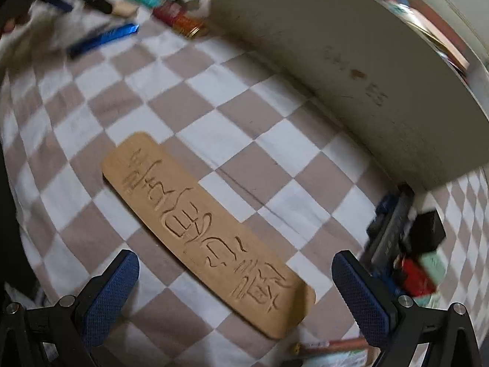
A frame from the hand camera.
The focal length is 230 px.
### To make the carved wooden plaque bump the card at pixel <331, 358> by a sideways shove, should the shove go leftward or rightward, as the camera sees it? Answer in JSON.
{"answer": "rightward"}

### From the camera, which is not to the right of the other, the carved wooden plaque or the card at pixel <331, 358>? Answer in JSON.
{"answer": "the carved wooden plaque"}

